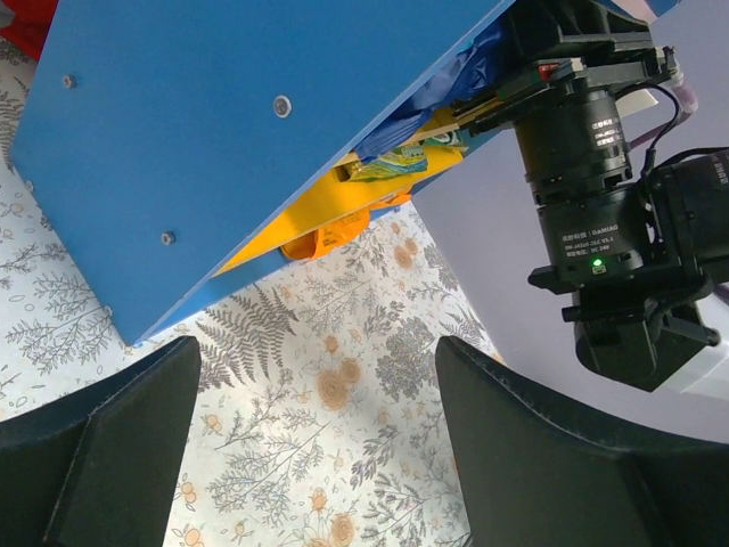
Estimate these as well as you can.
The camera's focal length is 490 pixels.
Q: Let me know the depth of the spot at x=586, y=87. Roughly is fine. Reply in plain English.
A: 0.26 m, roughly.
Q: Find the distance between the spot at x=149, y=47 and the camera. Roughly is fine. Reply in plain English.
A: I'd estimate 0.28 m.
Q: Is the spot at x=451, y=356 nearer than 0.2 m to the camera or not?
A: yes
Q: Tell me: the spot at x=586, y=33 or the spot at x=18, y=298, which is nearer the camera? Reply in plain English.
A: The spot at x=586, y=33 is nearer the lens.
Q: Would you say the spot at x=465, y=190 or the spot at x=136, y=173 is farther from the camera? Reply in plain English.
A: My answer is the spot at x=465, y=190.
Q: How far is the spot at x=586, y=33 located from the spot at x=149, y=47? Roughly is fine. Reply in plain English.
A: roughly 0.25 m
